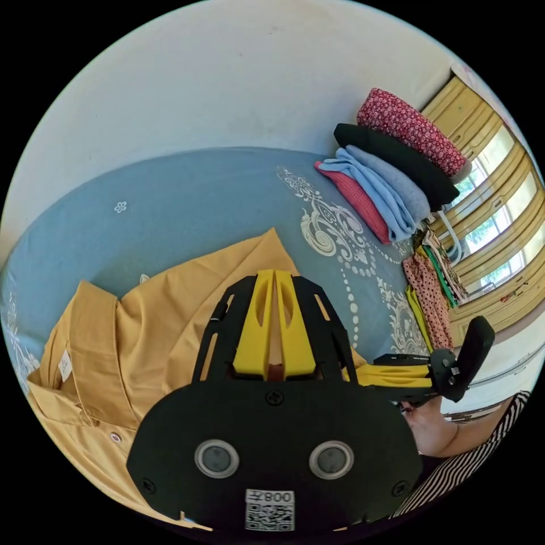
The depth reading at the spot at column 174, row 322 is 149 mm.
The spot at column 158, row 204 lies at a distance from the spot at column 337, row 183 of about 546 mm.
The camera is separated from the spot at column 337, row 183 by 487 mm.
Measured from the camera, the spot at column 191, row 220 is 232 mm away.
